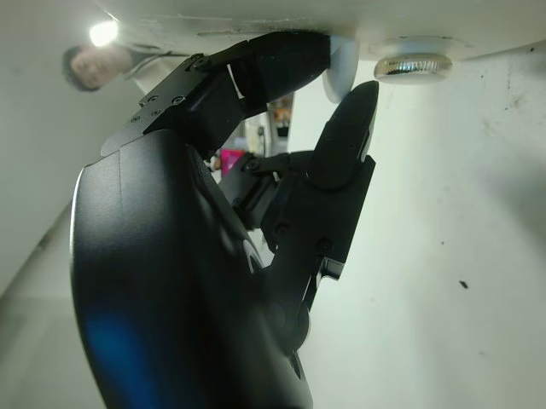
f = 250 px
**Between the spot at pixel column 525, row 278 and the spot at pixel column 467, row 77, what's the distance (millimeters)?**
Around 100 mm, point to point.

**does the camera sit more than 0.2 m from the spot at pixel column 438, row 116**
no

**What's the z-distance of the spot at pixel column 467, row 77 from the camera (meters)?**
The depth is 0.130 m.

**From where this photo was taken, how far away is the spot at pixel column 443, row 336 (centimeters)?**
It's 15.3 cm away.

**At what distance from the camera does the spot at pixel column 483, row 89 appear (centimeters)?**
I'd estimate 12.1 cm.

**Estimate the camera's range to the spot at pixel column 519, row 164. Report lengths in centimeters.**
Depth: 10.6 cm.

